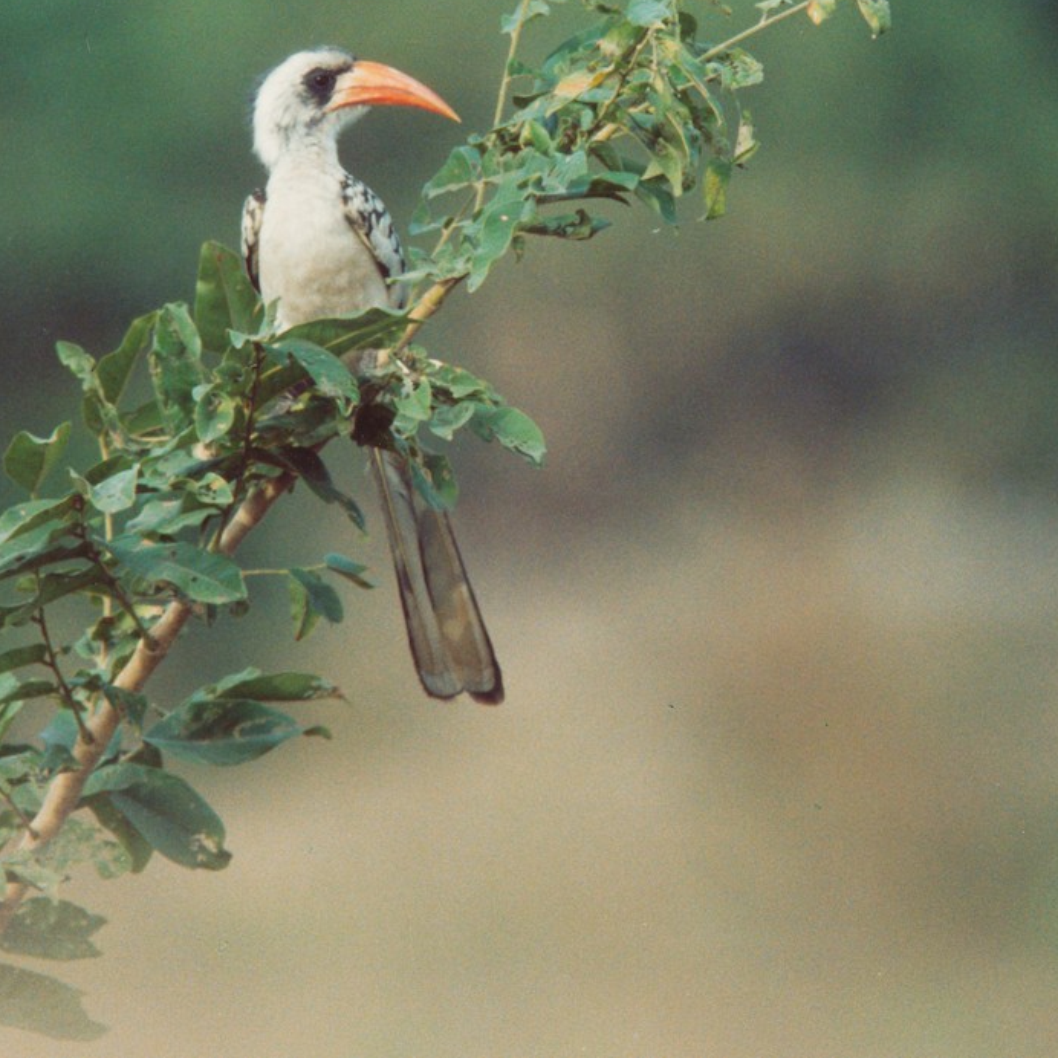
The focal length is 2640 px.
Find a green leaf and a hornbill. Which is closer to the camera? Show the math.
Green leaf: at (220, 730), depth ≈ 128.8 cm
Hornbill: at (347, 279), depth ≈ 165.9 cm
Compare the depths: 128.8 < 165.9
Closer: green leaf
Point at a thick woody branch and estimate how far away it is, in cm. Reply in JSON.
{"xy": [69, 786], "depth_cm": 124.1}
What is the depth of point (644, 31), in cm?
126.3
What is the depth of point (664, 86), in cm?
125.0
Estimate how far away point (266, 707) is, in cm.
129.3
